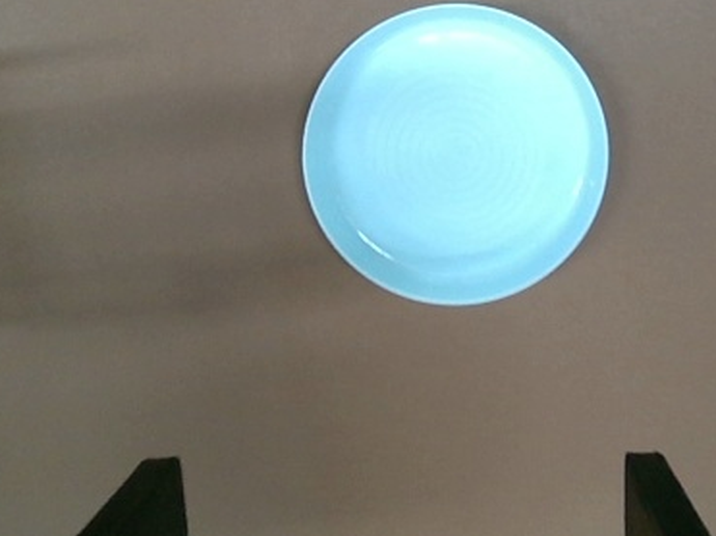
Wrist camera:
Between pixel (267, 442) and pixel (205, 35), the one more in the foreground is pixel (205, 35).
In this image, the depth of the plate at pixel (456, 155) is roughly 18 inches.
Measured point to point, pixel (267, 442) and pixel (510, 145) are 10 inches apart.
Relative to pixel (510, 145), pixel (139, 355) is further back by 3 inches.
